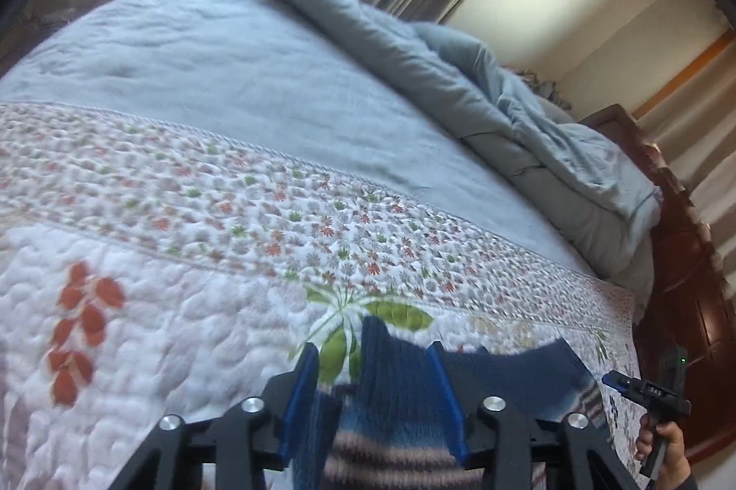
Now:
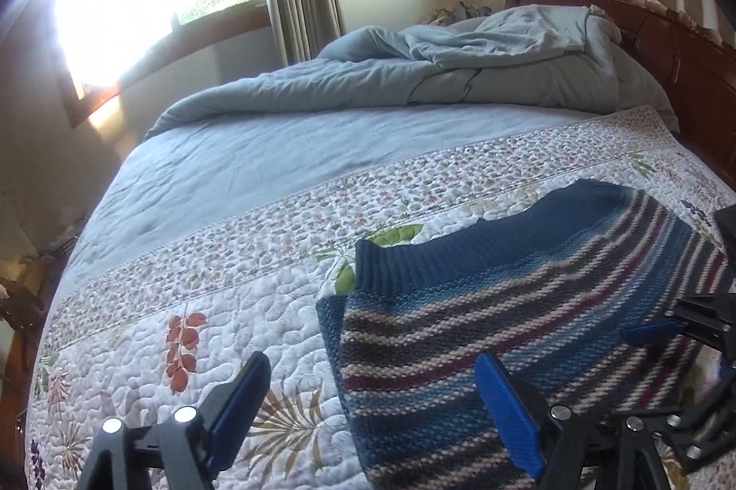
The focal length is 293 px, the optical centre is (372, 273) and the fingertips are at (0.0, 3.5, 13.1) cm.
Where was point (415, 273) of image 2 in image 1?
[421, 398]
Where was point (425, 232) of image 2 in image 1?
[432, 331]
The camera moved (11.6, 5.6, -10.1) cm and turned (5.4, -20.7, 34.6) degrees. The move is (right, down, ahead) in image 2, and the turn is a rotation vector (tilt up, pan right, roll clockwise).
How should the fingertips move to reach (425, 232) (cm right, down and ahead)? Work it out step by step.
Match in image 1: (432, 331)
Lens distortion: small
Without the rotation = (432, 331) rotated by (-5.4, 20.7, -34.6) degrees = (591, 283)
Parallax in x = 591 - 425 = 166 px
Pixels from centre = 591 - 372 = 219 px
Depth = (focal length × move right - pixels from centre × move ahead) / parallax = (293 × 11.6 - 219 × (-10.1)) / 166 = (3398.8 - (-2211.9)) / 166 = 5610.7 / 166 = 33.8 cm
Right of the camera ≈ 6.3 cm
Down from the camera ≈ -4.8 cm
From the fingertips = (right, down, depth) - fingertips = (6.3, -4.8, 33.8) - (0.0, 3.5, 13.1) = (6.3, -8.3, 20.7) cm
Between the fingers? no
